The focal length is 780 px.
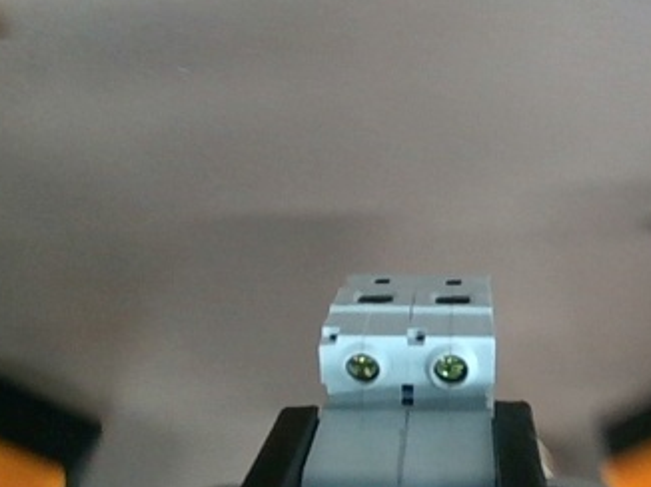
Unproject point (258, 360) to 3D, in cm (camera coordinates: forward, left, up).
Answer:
(31.3, 2.4, -4.4)

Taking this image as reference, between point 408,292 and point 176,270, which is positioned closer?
point 408,292

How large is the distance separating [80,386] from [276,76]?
152 mm

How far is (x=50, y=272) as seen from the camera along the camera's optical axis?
1.030 ft

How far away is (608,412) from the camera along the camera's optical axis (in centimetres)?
29.5

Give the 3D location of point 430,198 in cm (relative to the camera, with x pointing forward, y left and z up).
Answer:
(27.4, -3.8, 1.6)

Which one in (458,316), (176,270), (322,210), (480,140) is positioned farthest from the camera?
(176,270)

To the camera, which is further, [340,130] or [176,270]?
[176,270]

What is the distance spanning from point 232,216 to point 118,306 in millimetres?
60

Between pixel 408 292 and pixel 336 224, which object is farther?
pixel 336 224

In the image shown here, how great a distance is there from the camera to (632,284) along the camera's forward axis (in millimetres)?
272

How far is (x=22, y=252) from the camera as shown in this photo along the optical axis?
1.025 feet

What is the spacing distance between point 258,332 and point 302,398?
33mm

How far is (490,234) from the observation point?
0.28 meters

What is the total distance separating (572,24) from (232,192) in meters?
0.13

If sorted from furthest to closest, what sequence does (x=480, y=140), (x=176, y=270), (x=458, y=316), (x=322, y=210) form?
(x=176, y=270)
(x=322, y=210)
(x=480, y=140)
(x=458, y=316)

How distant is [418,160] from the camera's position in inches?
10.59

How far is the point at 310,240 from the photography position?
28.8cm

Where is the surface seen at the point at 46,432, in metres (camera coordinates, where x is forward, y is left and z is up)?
(0.330, 0.106, -0.072)

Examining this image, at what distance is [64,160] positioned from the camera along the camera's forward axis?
0.29 m

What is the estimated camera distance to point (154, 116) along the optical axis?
0.28 m

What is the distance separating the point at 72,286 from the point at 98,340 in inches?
0.95

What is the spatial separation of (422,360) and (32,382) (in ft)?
0.72
